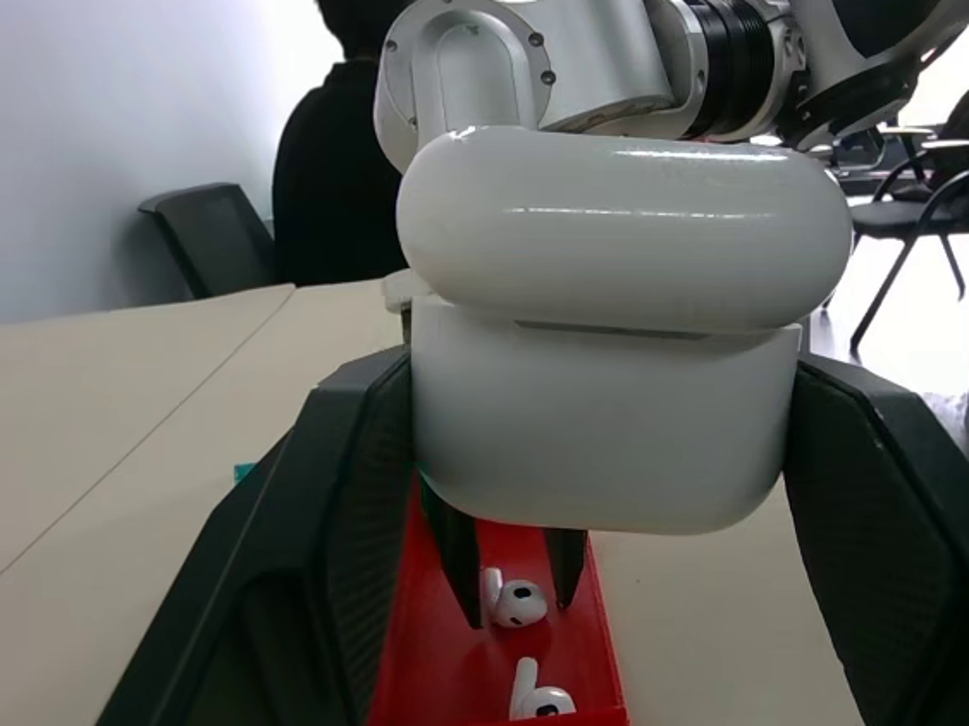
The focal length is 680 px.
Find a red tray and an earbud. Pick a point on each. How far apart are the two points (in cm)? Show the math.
Red tray: pixel (444, 671), depth: about 23.9 cm
Earbud: pixel (518, 606), depth: about 24.8 cm
Difference in the image plane: about 3.2 cm
Depth difference = 24.8 - 23.9 = 0.9 cm
Distance = sqrt(difference in the image plane^2 + depth difference^2) = sqrt(3.2^2 + 0.9^2) = 3.3 cm
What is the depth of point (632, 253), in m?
0.075
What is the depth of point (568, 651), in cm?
24.1
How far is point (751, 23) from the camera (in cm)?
27.3
